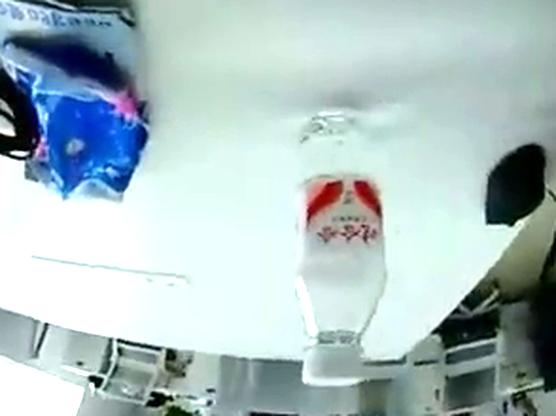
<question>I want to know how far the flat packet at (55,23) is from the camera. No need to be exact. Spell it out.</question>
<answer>nineteen centimetres</answer>
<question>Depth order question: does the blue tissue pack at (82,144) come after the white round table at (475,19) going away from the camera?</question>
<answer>yes</answer>
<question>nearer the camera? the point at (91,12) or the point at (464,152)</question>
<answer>the point at (91,12)</answer>
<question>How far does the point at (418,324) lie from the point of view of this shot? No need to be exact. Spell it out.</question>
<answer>seventy-three centimetres</answer>
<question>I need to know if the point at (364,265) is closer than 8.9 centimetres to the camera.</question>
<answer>no</answer>
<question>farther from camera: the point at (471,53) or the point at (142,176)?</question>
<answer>the point at (142,176)</answer>
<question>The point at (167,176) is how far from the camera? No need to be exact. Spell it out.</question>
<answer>thirty-five centimetres</answer>
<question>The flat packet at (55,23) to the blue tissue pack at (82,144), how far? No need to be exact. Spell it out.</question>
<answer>eleven centimetres</answer>
